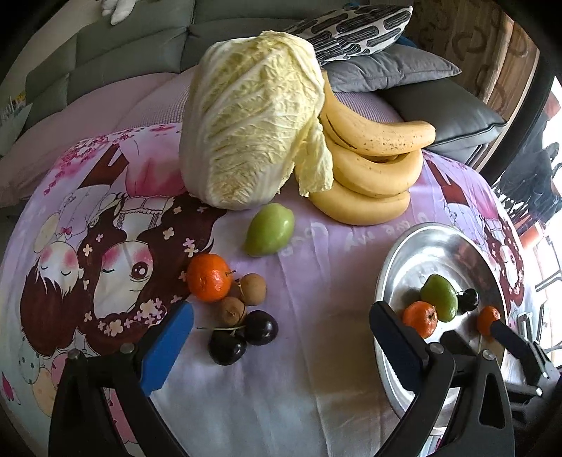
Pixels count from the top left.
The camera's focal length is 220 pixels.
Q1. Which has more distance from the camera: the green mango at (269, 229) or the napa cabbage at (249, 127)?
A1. green mango

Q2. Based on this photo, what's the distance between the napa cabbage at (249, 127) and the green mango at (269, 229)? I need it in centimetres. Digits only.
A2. 8.9

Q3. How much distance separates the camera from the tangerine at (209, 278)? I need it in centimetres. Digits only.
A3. 15.5

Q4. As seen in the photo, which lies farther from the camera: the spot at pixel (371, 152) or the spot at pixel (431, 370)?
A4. spot at pixel (371, 152)

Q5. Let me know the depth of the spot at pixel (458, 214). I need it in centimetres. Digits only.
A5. 26.8

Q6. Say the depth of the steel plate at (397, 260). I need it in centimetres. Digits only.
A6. 18.6

